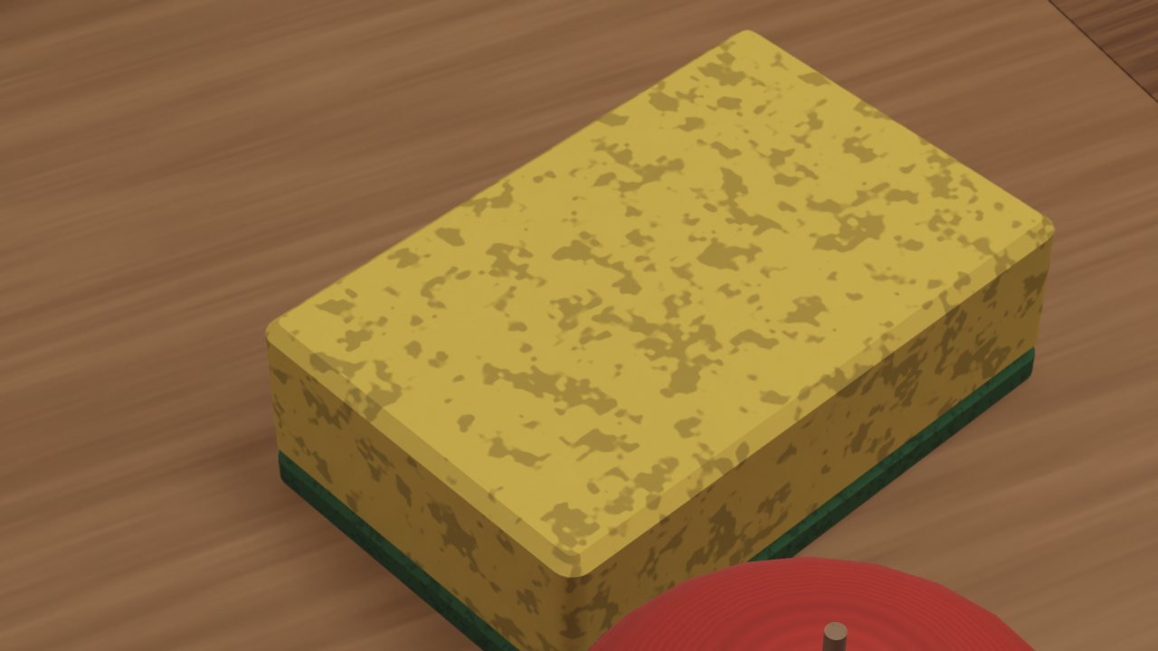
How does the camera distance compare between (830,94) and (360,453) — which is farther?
(830,94)

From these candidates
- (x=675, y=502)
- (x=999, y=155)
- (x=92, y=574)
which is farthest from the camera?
(x=999, y=155)

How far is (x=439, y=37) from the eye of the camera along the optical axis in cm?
50.9

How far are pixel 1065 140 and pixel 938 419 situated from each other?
76 mm

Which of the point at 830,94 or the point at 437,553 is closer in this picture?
the point at 437,553

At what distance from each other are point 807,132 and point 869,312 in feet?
0.13

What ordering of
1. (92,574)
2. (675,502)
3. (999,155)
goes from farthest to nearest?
1. (999,155)
2. (92,574)
3. (675,502)

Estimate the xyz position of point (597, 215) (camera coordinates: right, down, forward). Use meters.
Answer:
(0.003, -0.016, 0.428)

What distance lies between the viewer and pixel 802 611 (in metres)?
0.33

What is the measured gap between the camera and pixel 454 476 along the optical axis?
39.2 centimetres

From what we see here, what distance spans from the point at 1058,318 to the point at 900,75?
6.3cm

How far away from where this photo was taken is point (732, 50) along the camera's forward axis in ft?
1.49

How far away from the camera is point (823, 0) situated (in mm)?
516

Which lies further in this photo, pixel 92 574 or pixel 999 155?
pixel 999 155

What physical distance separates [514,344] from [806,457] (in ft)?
0.14

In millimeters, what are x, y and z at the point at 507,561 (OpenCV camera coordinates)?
(-10, 32, 390)

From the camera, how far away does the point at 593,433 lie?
0.40 metres

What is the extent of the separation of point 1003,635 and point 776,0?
8.02 inches

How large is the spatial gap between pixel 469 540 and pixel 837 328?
0.200 ft

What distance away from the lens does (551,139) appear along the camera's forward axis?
1.606ft

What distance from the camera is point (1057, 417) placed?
444 mm

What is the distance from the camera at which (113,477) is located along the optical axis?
434mm

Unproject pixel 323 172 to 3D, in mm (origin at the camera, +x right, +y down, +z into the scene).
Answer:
(-43, -26, 483)
